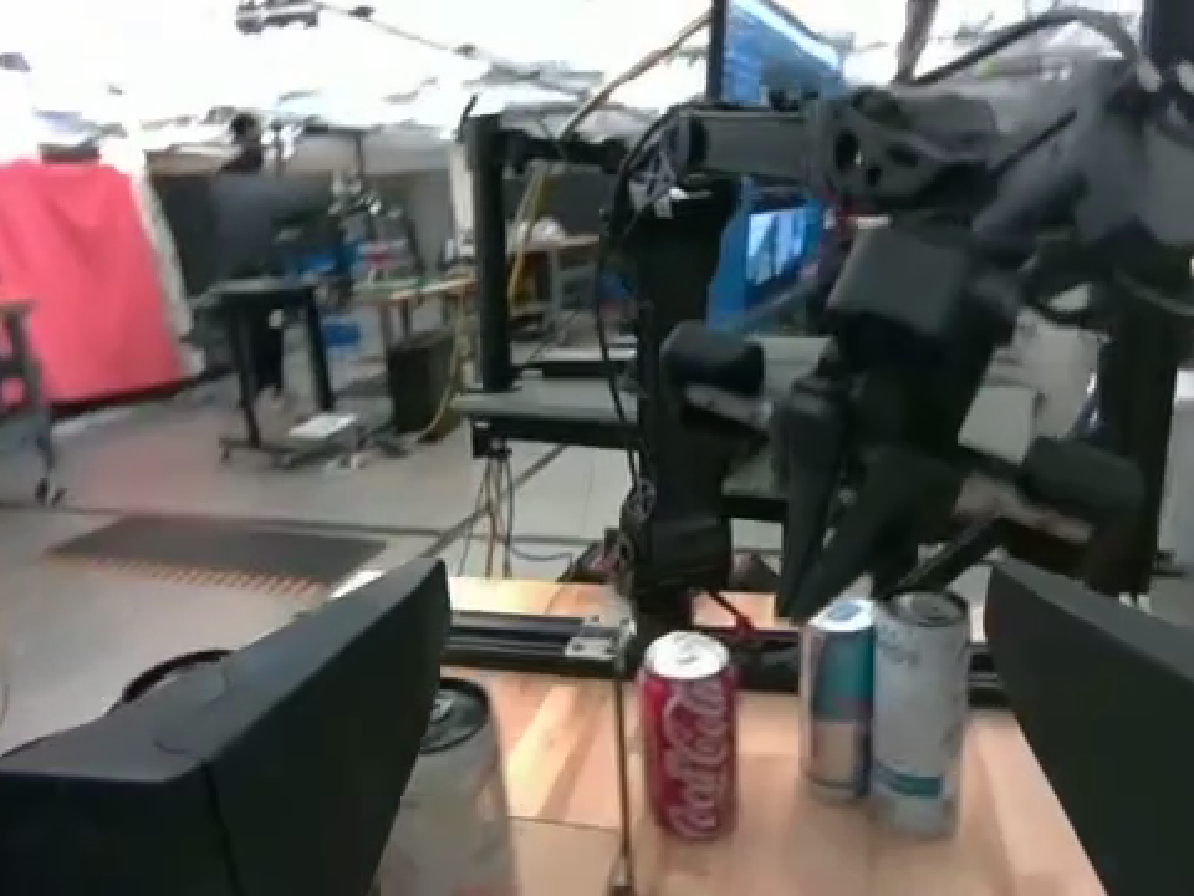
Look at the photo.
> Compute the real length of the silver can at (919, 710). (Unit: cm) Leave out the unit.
15.9
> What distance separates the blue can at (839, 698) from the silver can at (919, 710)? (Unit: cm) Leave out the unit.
5.7
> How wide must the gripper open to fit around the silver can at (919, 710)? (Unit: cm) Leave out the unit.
5.5
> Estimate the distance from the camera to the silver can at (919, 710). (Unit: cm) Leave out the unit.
49.3
